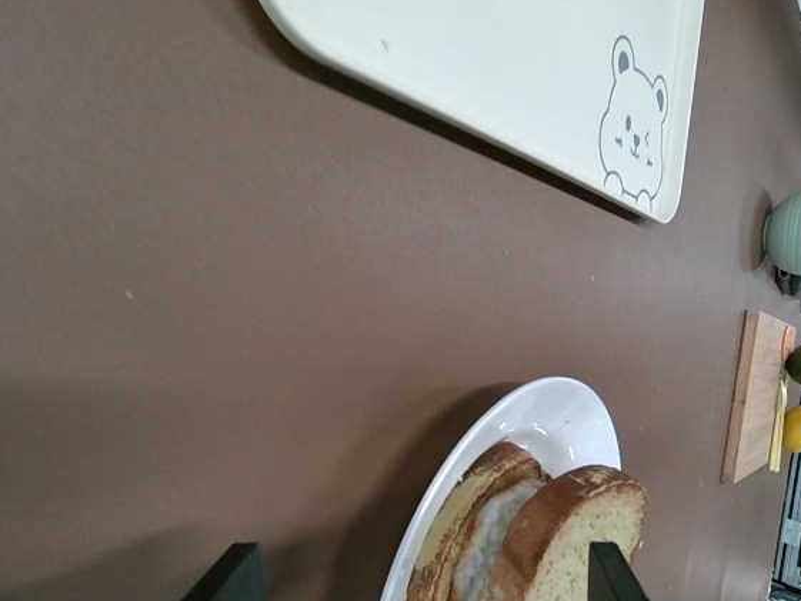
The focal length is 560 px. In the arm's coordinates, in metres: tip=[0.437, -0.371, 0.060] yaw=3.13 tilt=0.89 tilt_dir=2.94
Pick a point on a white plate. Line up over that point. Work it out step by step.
White plate: at (553, 417)
Going straight down, the gripper lands at: (295, 487)
Gap right in the picture ~ 0.150 m
Gap up in the picture ~ -0.012 m, ignoring height (the point only appears above the landing spot because of the viewpoint)
Picture right, in the arm's axes = (cos(yaw), sin(yaw)) = (cos(3.13), sin(3.13)) = (-1.000, 0.012)
Picture up, in the arm's axes = (-sin(yaw), cos(yaw)) = (-0.012, -1.000)
Move = gap right * picture right + gap up * picture up = 0.150 * (-1.000, 0.012) + (-0.012) * (-0.012, -1.000) = (-0.150, 0.014) m
New position = tip + move = (0.437, -0.371) + (-0.150, 0.014) = (0.287, -0.357) m
Length of the move = sqrt((-0.150)**2 + 0.014**2) = 0.151 m
Lined up already (within 0.02 m)? 0.151 >= 0.02, so no
